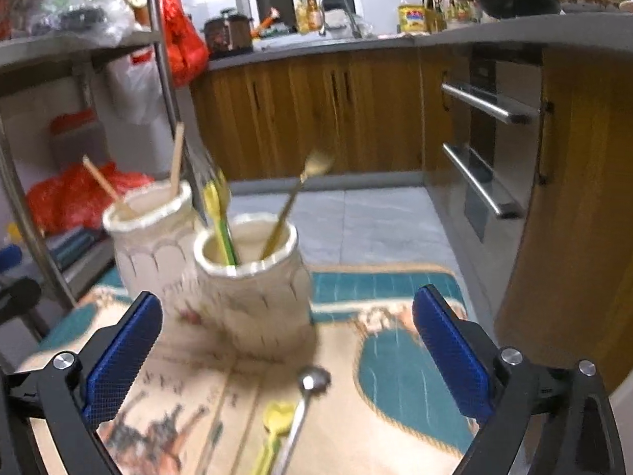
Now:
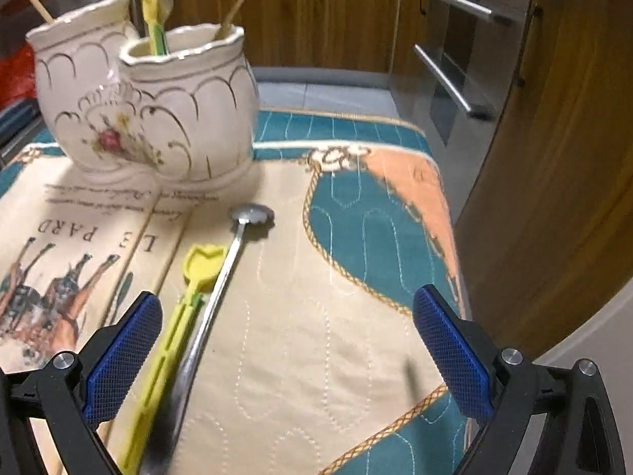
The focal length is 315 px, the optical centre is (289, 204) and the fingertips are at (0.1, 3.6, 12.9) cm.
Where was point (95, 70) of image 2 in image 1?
[174, 264]
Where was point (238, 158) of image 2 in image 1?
[299, 331]
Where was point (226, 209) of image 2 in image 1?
[292, 372]
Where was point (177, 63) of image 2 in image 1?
[249, 277]
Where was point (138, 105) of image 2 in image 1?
[218, 301]
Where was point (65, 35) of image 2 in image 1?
[144, 236]
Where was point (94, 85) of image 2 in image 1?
[175, 278]
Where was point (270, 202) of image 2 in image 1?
[326, 363]
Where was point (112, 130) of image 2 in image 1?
[194, 312]
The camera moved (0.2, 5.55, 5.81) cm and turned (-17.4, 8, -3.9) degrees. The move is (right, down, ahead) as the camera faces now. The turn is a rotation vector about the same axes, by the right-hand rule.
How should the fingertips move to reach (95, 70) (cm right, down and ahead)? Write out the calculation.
In image 1: (174, 264)
Lens distortion: too large to triangulate
Depth: about 15.6 cm
Right of the camera: about -12.1 cm
Down from the camera: about -8.4 cm
From the fingertips = (right, down, depth) - fingertips = (-12.1, -8.4, 15.6) - (0.1, 3.6, 12.9) = (-12.2, -12.0, 2.7) cm
If I closed now, would that point be between the fingertips? no
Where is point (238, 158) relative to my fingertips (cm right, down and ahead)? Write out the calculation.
In image 1: (299, 331)
Lens distortion: too large to triangulate
Depth: about 20.3 cm
Right of the camera = (x - centre x) * depth / focal length = (238 - 289) * 20.3 / 315 = -3.3 cm
Down from the camera = (y - centre y) * depth / focal length = (158 - 204) * 20.3 / 315 = -3.0 cm
From the fingertips = (right, down, depth) - fingertips = (-3.3, -3.0, 20.3) - (0.1, 3.6, 12.9) = (-3.4, -6.6, 7.4) cm
If I closed now, would that point be between the fingertips? no
